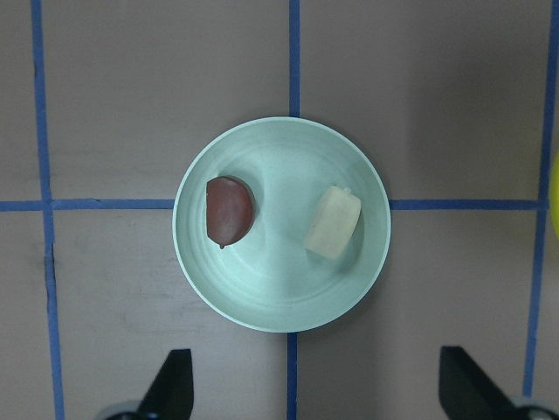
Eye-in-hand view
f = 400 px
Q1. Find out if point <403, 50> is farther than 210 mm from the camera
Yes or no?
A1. yes

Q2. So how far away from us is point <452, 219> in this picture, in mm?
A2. It's 396 mm away.

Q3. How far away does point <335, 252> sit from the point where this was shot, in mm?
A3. 363 mm, roughly.

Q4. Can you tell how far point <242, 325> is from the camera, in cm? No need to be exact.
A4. I'd estimate 41 cm.

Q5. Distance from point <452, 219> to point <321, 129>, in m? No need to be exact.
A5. About 0.16 m apart.

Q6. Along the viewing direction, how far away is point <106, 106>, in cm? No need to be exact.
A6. Somewhere near 39 cm.

